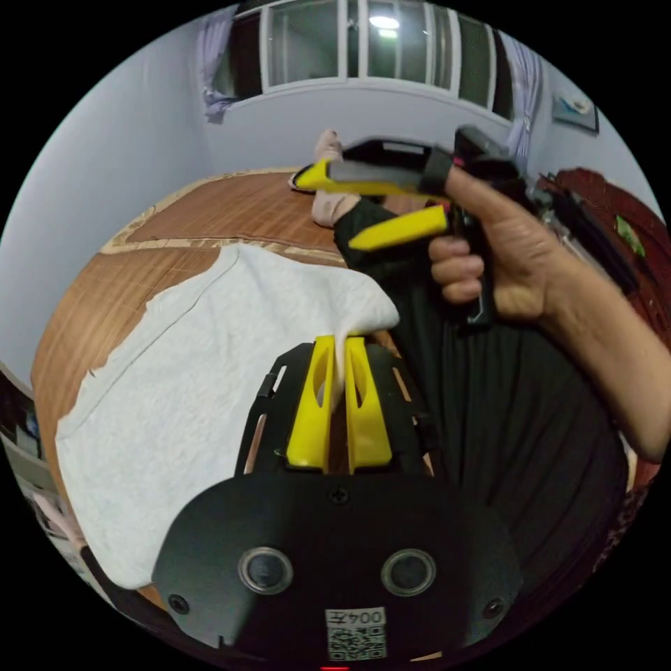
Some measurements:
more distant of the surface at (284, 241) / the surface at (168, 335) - the surface at (284, 241)
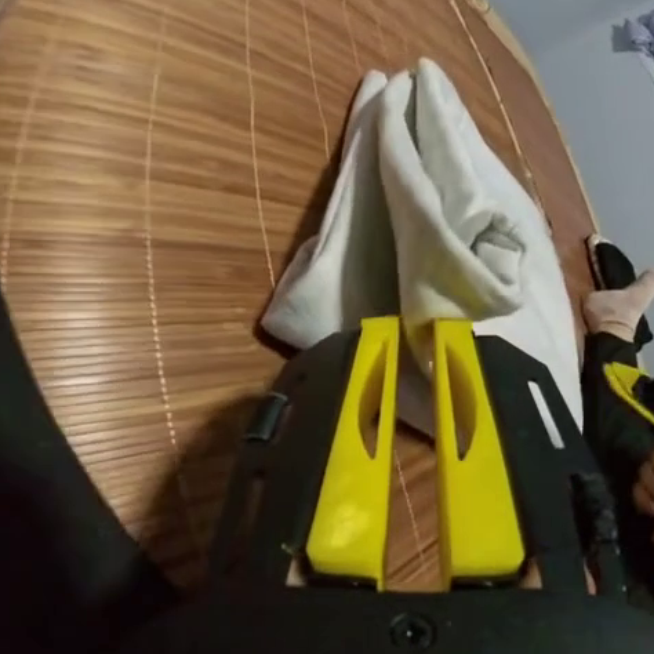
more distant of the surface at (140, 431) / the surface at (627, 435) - the surface at (627, 435)
